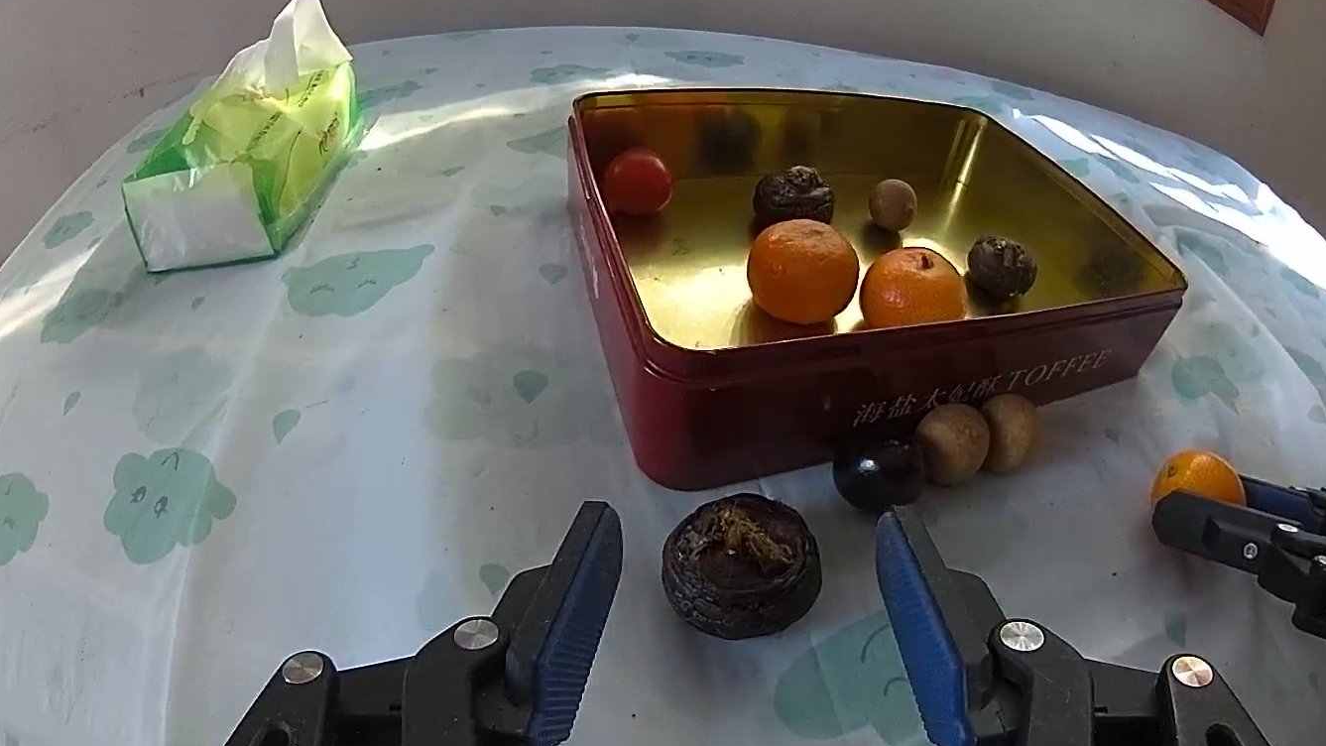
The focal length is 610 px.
If the green tissue pack at (248, 163) should be pushed toward the black round fruit at (878, 475), do the fingers go on its right or left side in the camera image?
Answer:
left
Does a push to the right in the image carry the red tomato at (637, 180) away from or toward the green tissue pack at (248, 163)?
Answer:
away from
If the black round fruit at (878, 475) and the red tomato at (637, 180) were both pushed rightward across the camera's view, which of the black round fruit at (878, 475) or the red tomato at (637, 180) would be in the lead?
Answer:
the black round fruit
If the items were listed from top to bottom as they appear in the image, would the green tissue pack at (248, 163) come before the dark wrinkled fruit at (741, 579)?
Answer:
yes
If the robot turns its camera a little to the left, does the red toffee tin at (893, 381) move toward the middle of the view?
Answer:
no
